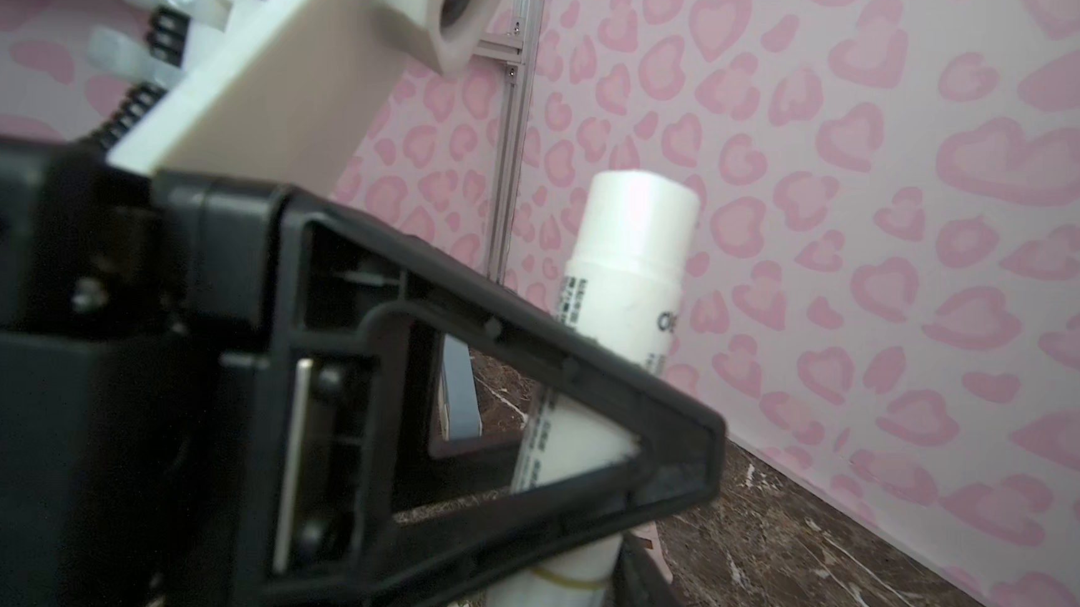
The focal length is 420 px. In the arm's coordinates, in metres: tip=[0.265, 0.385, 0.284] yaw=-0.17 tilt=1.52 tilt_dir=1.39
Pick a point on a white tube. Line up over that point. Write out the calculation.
White tube: pixel (620, 297)
Going straight down, the gripper lands at: (518, 527)
Error right in the picture ≈ 0.012 m
Error up in the picture ≈ 0.010 m
Picture right, in the arm's axes = (cos(yaw), sin(yaw)) = (cos(-0.17), sin(-0.17)) = (0.986, -0.169)
Picture up, in the arm's axes = (-sin(yaw), cos(yaw)) = (0.169, 0.986)
Move = error right * picture right + error up * picture up = 0.012 * (0.986, -0.169) + 0.010 * (0.169, 0.986) = (0.014, 0.008) m
Goal = tip + move = (0.265, 0.385) + (0.014, 0.008) = (0.279, 0.393) m
Length of the move = sqrt(0.014^2 + 0.008^2) = 0.016 m
Lined up before the move (within 0.02 m)? 0.016 < 0.02, so yes
